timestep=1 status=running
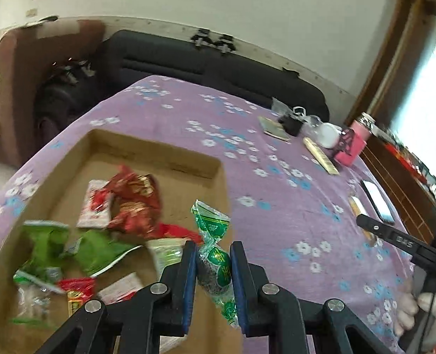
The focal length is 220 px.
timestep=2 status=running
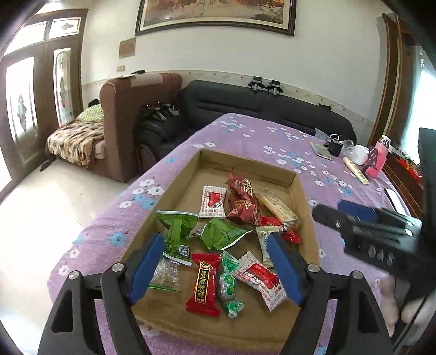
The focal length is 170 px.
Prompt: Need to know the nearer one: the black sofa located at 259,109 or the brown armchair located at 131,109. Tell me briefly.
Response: The brown armchair is closest.

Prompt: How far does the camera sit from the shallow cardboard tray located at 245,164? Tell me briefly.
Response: It's 12.8 inches away.

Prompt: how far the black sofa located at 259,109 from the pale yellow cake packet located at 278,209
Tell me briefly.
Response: Estimated: 55.8 inches.

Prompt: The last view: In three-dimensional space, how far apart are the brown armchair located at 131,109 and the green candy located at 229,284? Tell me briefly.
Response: That's roughly 52.8 inches.

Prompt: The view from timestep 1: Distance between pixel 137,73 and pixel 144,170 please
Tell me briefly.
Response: I get 53.3 inches.

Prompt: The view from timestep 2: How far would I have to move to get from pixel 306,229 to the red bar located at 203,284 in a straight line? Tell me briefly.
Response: Around 6.4 inches.

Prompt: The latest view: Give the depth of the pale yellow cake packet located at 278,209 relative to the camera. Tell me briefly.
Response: I'd say 9.3 inches.

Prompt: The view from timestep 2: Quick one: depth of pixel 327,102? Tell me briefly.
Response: It's 51.7 inches away.

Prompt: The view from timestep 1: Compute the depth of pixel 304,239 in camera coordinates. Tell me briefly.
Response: Estimated at 11.8 inches.

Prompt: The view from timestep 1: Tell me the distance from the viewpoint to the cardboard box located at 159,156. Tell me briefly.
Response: 12.0 inches.

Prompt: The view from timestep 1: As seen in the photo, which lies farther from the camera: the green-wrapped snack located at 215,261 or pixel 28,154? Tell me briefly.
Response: I'd go with pixel 28,154.

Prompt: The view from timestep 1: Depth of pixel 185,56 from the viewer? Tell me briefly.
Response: Somewhere near 53.0 inches.

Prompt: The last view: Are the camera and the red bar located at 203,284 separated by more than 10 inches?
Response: No.

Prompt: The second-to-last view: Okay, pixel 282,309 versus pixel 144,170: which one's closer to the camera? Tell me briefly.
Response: I'd say pixel 282,309.

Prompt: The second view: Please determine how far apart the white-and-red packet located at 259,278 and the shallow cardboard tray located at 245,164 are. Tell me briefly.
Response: Looks like 8.8 inches.

